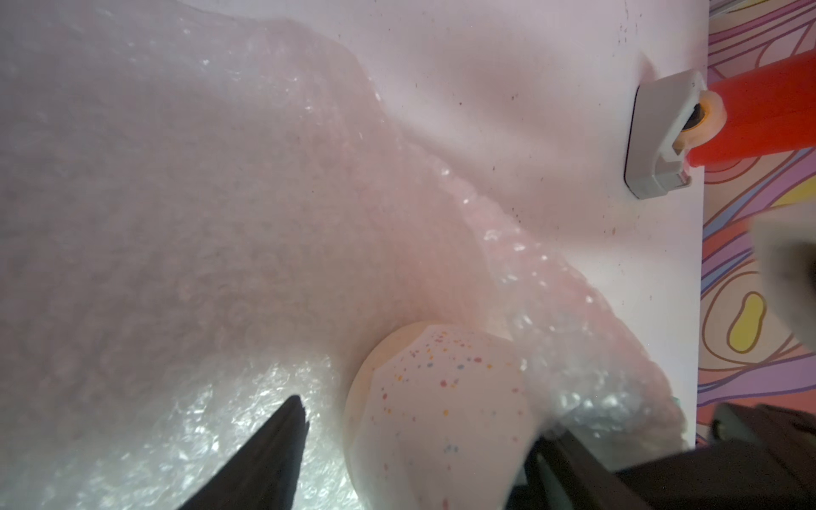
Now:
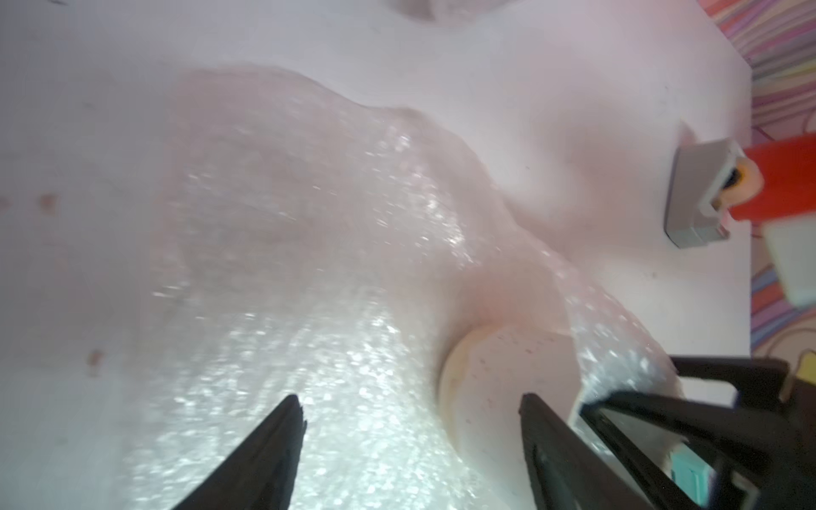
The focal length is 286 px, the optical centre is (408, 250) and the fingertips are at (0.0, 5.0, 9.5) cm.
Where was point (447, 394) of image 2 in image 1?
[347, 437]
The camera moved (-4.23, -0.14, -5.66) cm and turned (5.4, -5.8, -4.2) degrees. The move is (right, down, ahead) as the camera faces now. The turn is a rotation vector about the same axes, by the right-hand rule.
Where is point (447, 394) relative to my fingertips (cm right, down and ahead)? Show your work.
Match in image 1: (347, 437)
Lens distortion: small
Corrected for the turn = (347, 437) rotated by (-5.4, 5.8, 4.2) degrees = (358, 470)
Disparity in x = 358 − 447 = -89 px
Pixels from centre = 358 − 408 = -50 px
Depth = (focal length × move right − pixels from centre × move ahead) / disparity = (286 × (-4.23) − (-50) × (-5.66)) / (-89) = (-1209.78 − 283) / (-89) = -1492.78 / (-89) = 16.8 cm
Right of the camera ≈ 2.3 cm
Down from the camera ≈ 7.9 cm
From the fingertips = (right, down, depth) − fingertips = (2.3, 7.9, 16.8) − (0.0, 5.0, 9.5) = (2.3, 2.9, 7.3) cm
Between the fingers? no
